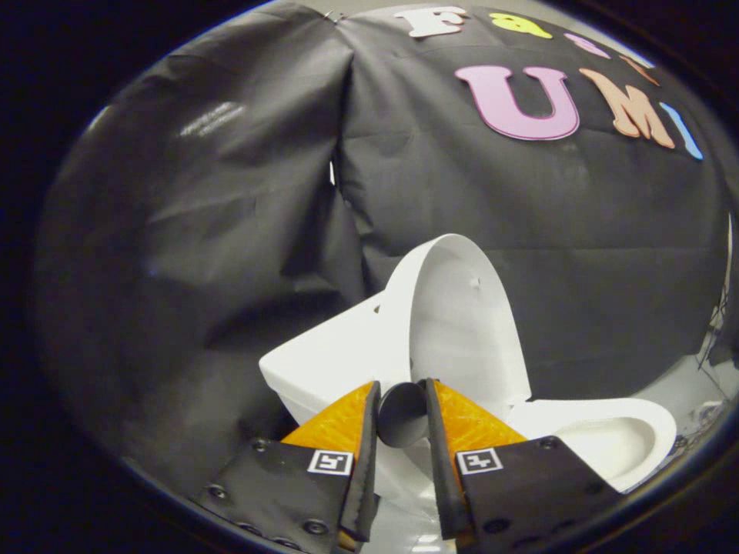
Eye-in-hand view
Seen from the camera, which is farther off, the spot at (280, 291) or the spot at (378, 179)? The spot at (378, 179)
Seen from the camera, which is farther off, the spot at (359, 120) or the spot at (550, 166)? The spot at (359, 120)
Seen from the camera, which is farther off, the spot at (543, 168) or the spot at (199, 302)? The spot at (543, 168)
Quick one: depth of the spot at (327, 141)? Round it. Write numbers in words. Fifty centimetres
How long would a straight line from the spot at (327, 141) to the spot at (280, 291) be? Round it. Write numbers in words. Forty centimetres
